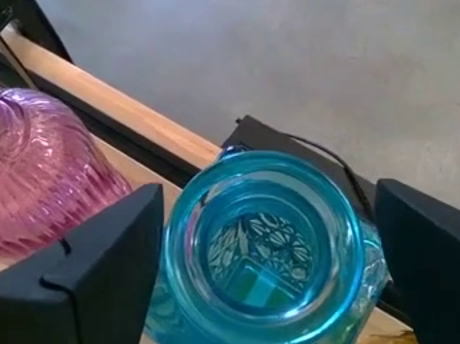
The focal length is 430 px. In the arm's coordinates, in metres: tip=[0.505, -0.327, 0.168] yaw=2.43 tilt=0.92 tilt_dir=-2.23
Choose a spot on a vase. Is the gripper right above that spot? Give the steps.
Vase: at (264, 239)
Spot straight below the gripper: (271, 205)
Offset right in the picture ~ -0.003 m
Offset up in the picture ~ -0.008 m
Picture right, in the arm's axes = (cos(yaw), sin(yaw)) = (cos(2.43), sin(2.43)) = (-0.757, 0.653)
Picture up, in the arm's axes = (-sin(yaw), cos(yaw)) = (-0.653, -0.757)
Move = offset right * picture right + offset up * picture up = -0.003 * (-0.757, 0.653) + (-0.008) * (-0.653, -0.757) = (0.007, 0.004) m
Goal = tip + move = (0.505, -0.327) + (0.007, 0.004) = (0.512, -0.323) m
Length of the move = sqrt(0.007**2 + 0.004**2) = 0.008 m
Lined up (within 0.02 m)? 0.008 < 0.02, so yes
